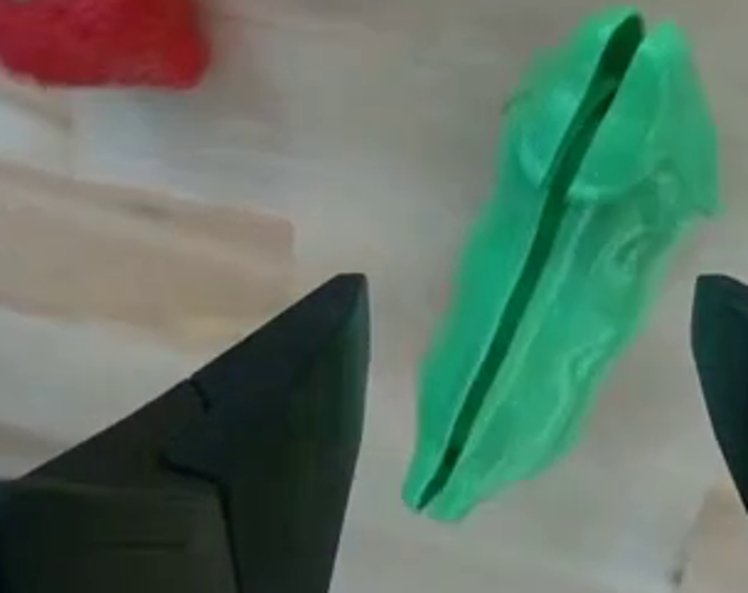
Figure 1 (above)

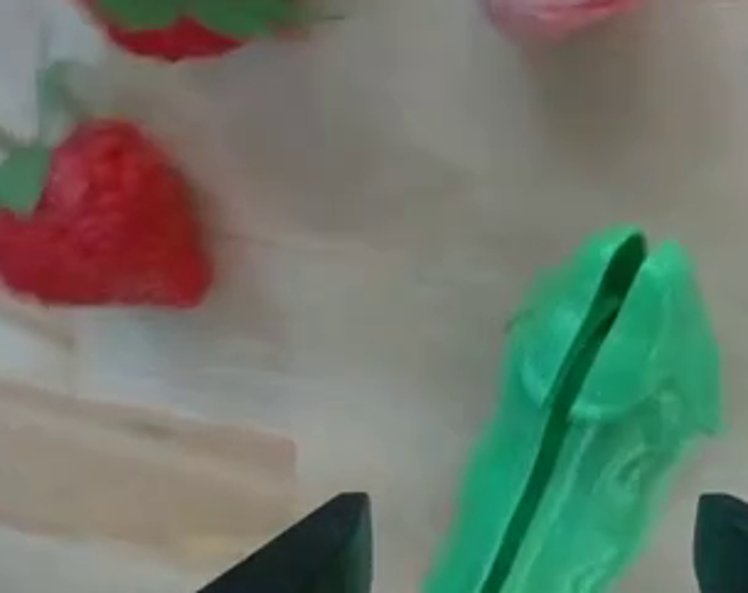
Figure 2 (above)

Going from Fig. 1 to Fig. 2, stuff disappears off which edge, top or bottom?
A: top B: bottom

B

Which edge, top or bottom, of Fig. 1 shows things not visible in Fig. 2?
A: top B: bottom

B

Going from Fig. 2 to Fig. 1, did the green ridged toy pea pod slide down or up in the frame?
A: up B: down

A

